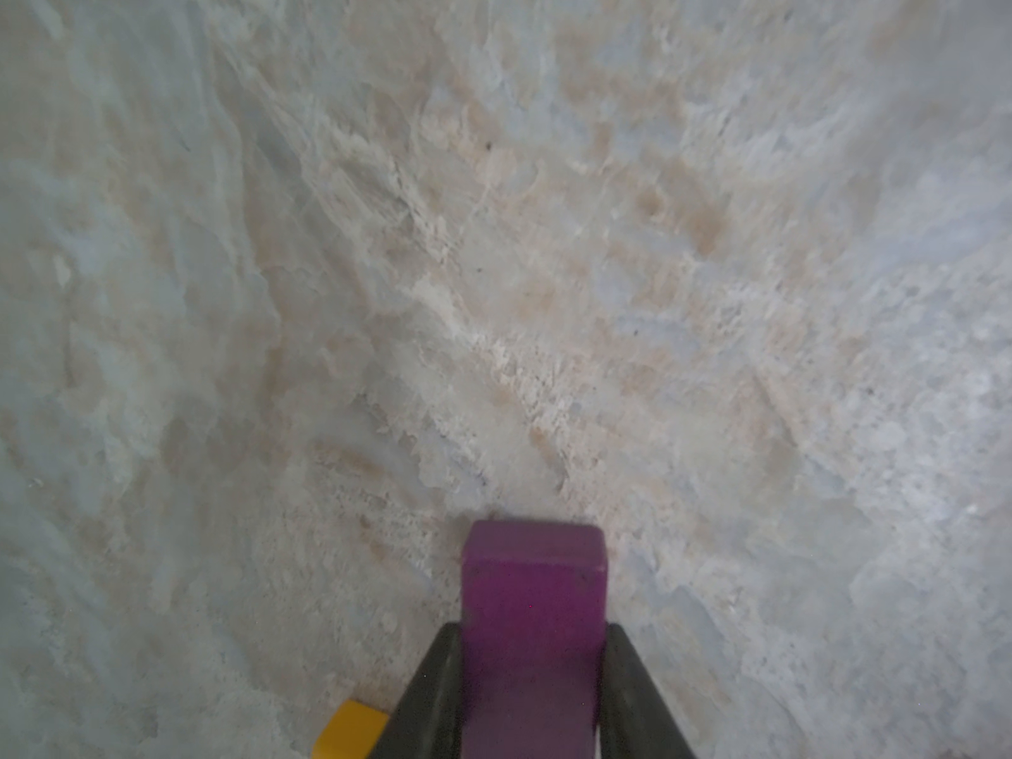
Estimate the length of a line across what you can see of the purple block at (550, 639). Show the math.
Physical size ~ 2.7 cm
Endpoints: (463, 639), (604, 639)
Size in the image = 604 - 463 = 141 px
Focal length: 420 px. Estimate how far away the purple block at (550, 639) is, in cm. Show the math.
Depth = focal length * physical size / size in the image = 420 * 2.7 / 141 = 8.0 cm
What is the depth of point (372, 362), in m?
0.094
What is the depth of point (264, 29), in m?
0.084
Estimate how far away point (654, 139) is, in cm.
7.5
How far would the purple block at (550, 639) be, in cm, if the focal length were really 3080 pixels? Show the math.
Depth = focal length * physical size / size in the image = 3080 * 2.7 / 141 = 59.0 cm
